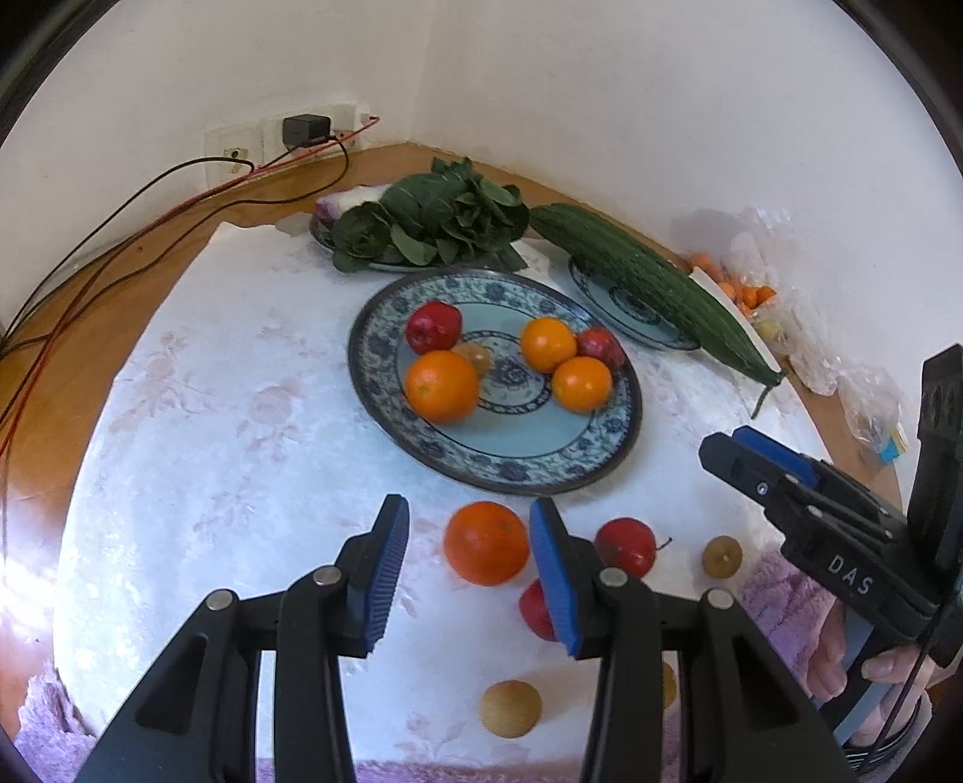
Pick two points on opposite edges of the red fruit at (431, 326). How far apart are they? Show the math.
Physical span ~ 3.1 cm
Edges: (405, 331), (462, 321)
Span in pixels = sqrt((462 - 405)**2 + (331 - 321)**2) = 58 px
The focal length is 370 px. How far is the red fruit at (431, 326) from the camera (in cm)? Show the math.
Depth = focal length * physical span / span in pixels = 370 * 3.1 / 58 = 19.8 cm
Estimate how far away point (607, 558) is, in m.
0.143
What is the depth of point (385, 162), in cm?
47.9
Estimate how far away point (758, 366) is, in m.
0.240
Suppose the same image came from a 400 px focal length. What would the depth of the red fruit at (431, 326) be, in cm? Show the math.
Depth = focal length * physical span / span in pixels = 400 * 3.1 / 58 = 21.4 cm
